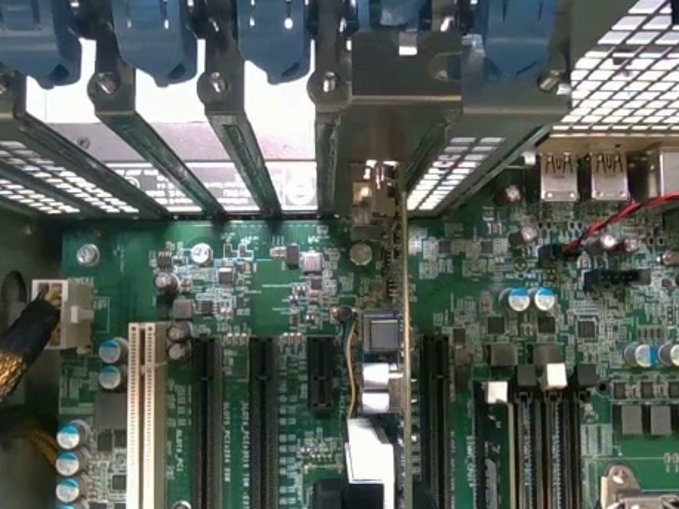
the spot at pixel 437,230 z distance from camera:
9 inches
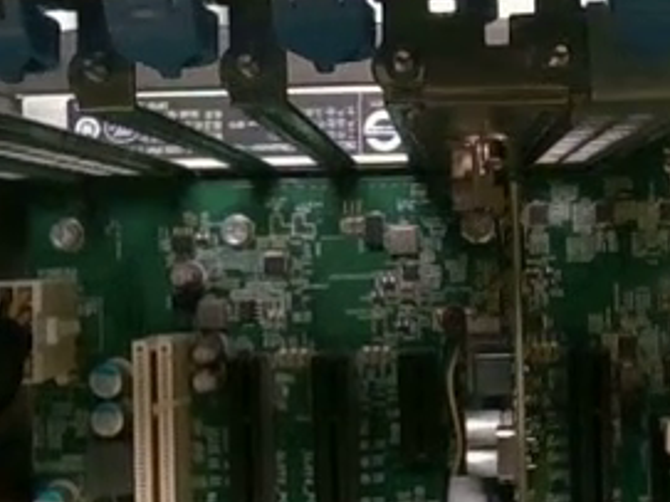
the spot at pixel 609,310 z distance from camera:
9 inches
